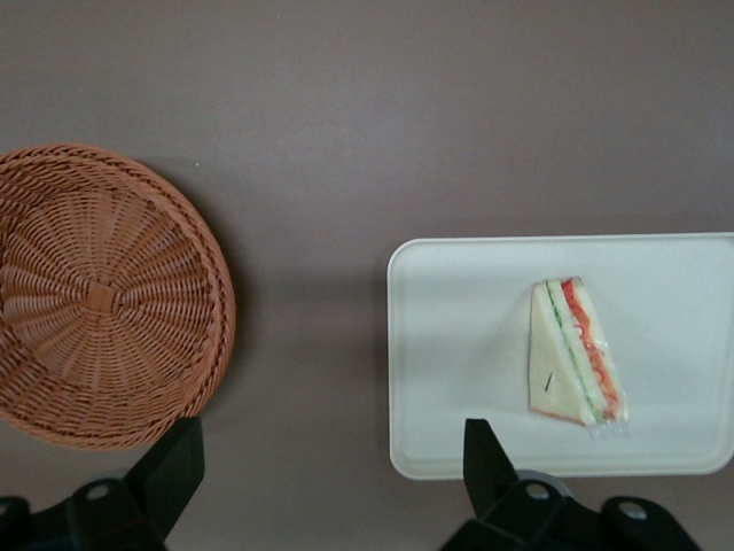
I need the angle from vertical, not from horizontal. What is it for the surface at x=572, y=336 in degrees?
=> 43 degrees
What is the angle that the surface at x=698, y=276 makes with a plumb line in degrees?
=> 90 degrees
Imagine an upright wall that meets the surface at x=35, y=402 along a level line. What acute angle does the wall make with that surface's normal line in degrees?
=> 58 degrees
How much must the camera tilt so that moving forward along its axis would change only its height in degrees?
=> 10 degrees
